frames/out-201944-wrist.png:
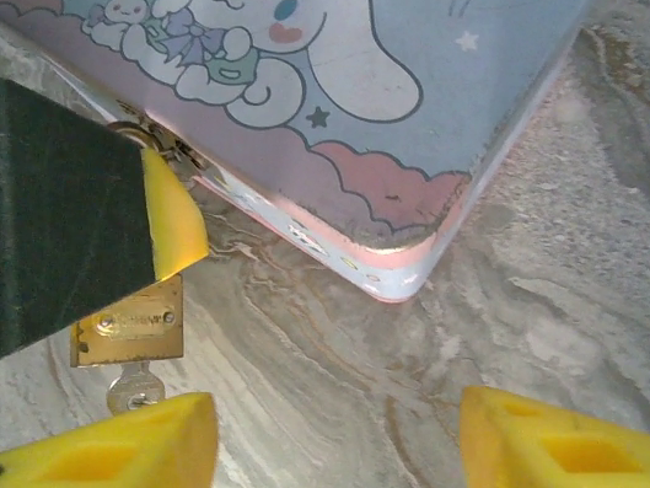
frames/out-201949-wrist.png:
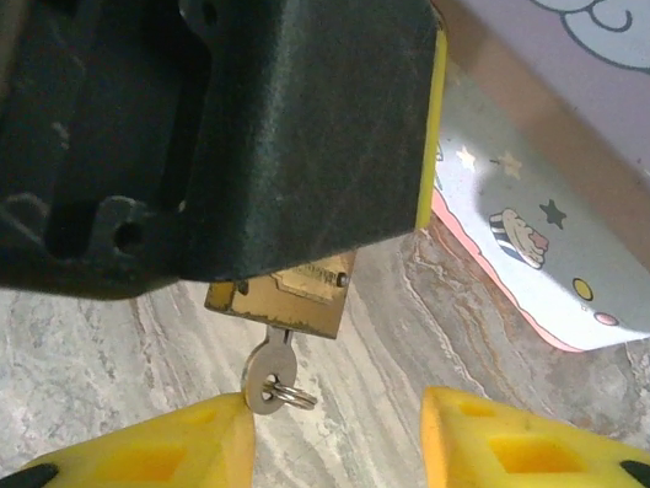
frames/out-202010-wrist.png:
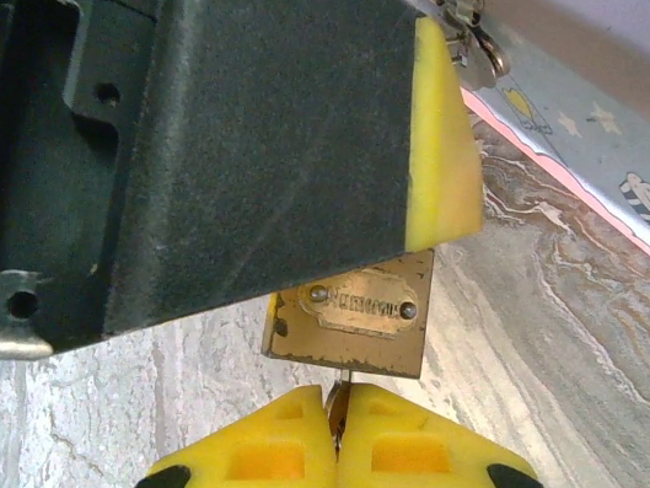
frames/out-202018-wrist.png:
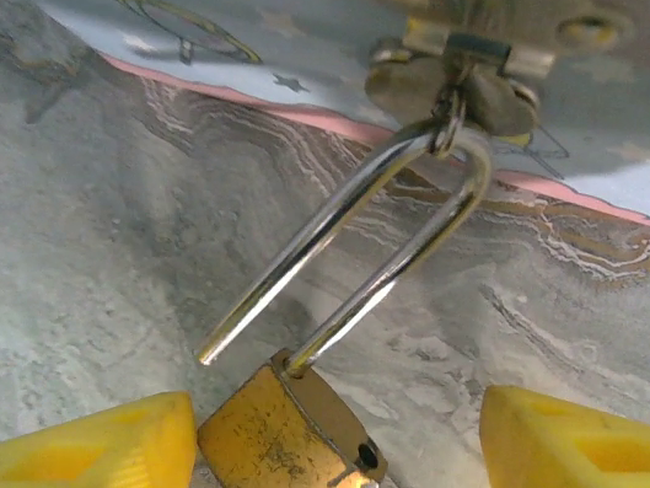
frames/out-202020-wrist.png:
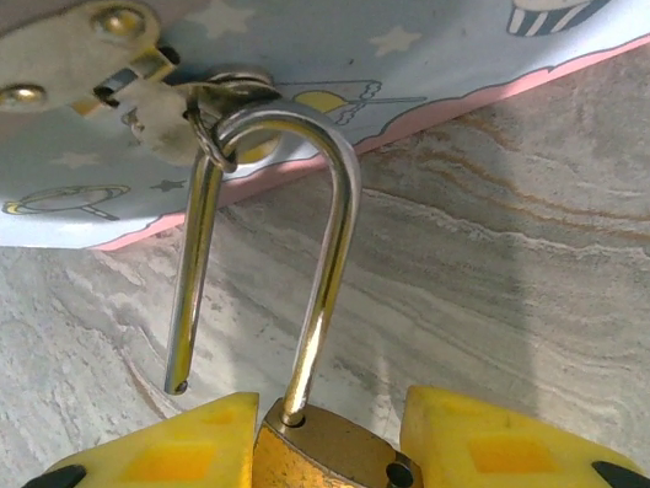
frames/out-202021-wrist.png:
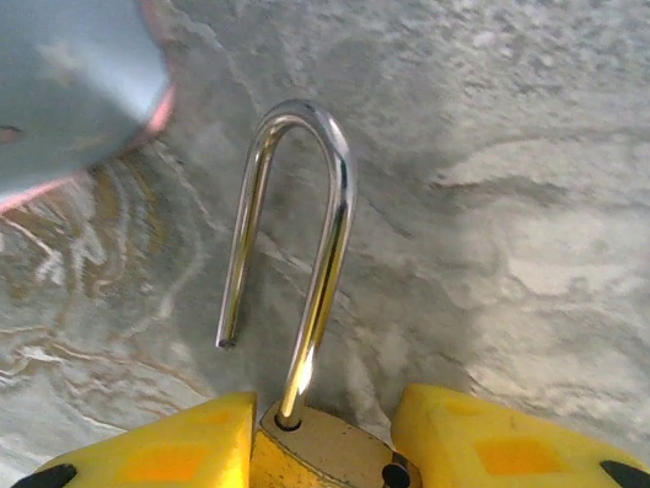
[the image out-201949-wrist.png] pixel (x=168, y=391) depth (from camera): 134 mm
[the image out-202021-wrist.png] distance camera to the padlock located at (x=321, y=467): 80 mm
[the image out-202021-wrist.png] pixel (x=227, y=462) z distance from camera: 66 mm
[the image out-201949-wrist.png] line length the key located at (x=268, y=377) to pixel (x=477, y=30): 75 mm
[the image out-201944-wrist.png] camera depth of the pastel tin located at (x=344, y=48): 120 mm
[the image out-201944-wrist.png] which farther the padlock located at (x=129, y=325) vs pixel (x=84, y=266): The padlock located at (x=129, y=325)
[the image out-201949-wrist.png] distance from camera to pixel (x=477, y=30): 80 mm
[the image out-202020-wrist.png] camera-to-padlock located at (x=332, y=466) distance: 77 mm
